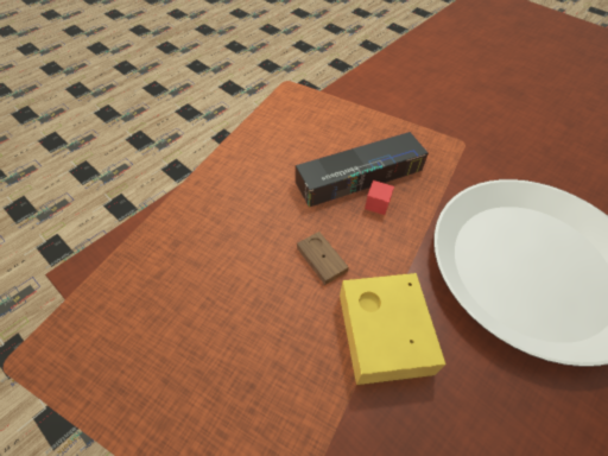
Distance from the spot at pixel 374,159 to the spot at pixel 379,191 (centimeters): 5.7 centimetres
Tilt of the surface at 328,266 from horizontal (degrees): 0 degrees
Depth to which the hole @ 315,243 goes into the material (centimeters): 0.3 centimetres
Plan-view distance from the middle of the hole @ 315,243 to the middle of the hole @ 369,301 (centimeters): 11.5 centimetres
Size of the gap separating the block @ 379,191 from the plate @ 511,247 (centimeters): 7.0 centimetres
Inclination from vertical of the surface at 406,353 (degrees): 90 degrees
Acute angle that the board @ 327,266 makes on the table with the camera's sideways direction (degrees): 57 degrees
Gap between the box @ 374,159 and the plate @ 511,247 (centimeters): 7.8 centimetres
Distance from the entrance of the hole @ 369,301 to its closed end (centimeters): 0.9 centimetres
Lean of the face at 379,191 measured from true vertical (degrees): 89 degrees
